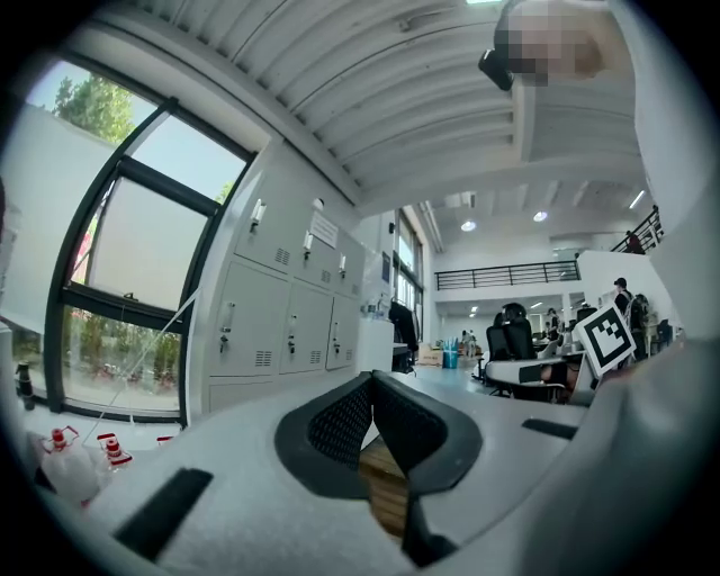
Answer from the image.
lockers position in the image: 287,326
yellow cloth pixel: Can't see any yellow cloth.
